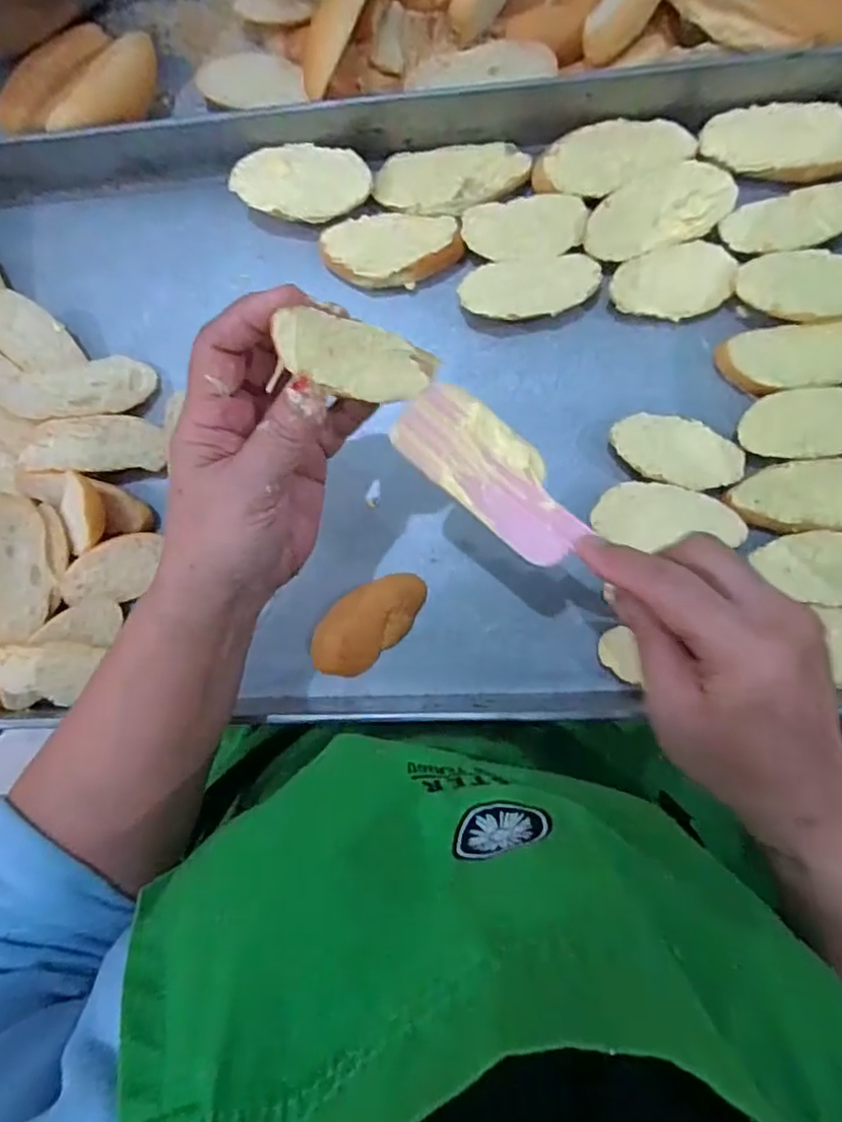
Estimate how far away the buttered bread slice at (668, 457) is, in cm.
38.6
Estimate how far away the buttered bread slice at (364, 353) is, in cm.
26.8
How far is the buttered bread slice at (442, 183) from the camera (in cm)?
40.3
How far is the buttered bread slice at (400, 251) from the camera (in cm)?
40.3
